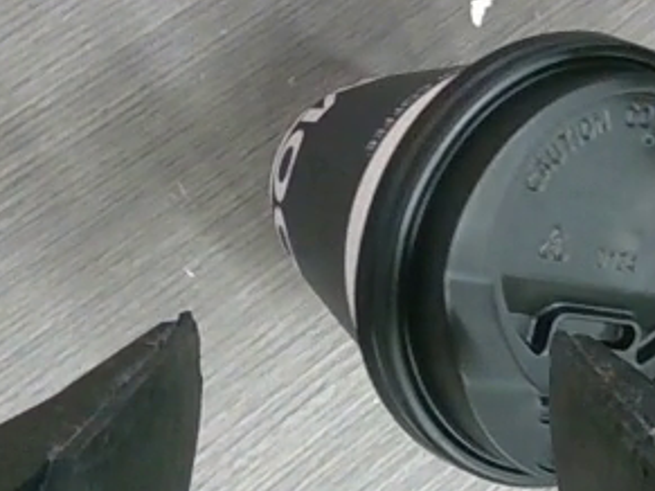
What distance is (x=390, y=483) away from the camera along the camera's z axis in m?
0.312

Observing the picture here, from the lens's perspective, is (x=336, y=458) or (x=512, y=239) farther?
(x=336, y=458)

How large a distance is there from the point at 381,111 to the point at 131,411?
0.110 meters

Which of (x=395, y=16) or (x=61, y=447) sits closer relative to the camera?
(x=61, y=447)

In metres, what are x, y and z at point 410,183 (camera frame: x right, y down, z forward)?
(0.015, -0.011, 0.167)

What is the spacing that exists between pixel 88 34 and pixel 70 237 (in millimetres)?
54

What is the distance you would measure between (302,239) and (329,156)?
0.024 meters

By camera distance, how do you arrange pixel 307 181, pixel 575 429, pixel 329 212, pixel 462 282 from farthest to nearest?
pixel 307 181, pixel 329 212, pixel 462 282, pixel 575 429

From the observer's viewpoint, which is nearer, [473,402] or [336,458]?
[473,402]

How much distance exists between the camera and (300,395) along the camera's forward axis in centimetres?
29.6

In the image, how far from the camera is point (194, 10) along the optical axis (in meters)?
0.264

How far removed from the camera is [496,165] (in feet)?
0.539

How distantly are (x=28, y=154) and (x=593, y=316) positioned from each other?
0.502 feet

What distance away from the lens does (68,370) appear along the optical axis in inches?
10.69

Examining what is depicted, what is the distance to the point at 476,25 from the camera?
0.956 feet

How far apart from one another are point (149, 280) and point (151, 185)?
2.6 cm

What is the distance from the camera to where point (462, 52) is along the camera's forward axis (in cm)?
29.2

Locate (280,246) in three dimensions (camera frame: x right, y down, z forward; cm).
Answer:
(-1.3, 0.0, 28.5)

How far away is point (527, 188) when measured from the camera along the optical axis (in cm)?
16.8

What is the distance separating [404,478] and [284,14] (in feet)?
0.492

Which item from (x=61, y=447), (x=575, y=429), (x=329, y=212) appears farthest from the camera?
(x=329, y=212)

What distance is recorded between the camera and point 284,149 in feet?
0.880

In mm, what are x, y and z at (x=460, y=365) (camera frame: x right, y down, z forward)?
(24, 21, 172)
